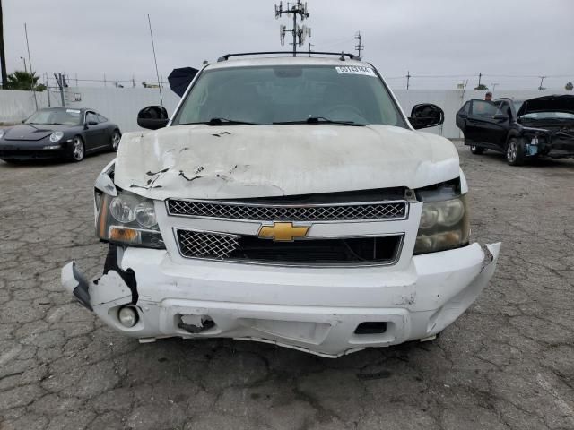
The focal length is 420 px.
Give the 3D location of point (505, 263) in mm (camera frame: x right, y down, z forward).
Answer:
(1982, 444, 3809)

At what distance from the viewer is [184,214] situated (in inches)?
70.4

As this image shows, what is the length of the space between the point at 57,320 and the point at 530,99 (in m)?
10.6

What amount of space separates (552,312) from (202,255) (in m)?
2.55

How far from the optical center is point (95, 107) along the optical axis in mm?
19688

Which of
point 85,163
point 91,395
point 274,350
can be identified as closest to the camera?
point 91,395

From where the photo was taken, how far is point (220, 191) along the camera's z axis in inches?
68.7

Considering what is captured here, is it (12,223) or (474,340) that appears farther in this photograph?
(12,223)

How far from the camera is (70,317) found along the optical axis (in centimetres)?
280

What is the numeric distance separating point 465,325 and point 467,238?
101cm

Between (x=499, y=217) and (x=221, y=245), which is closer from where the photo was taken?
(x=221, y=245)

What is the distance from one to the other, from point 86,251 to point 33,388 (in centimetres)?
210

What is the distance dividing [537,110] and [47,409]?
427 inches

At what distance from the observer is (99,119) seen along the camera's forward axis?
11.0m

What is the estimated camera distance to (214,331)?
180 centimetres

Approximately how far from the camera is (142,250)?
1822 mm

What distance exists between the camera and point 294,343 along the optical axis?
6.00 feet

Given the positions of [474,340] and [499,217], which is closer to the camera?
[474,340]

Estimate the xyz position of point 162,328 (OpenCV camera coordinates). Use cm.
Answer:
(-53, 49, 180)

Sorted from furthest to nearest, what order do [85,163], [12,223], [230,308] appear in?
[85,163] → [12,223] → [230,308]

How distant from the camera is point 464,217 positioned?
6.41 feet

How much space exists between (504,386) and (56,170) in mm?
9003

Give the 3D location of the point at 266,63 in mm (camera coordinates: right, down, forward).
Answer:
(-165, -1240, 3422)
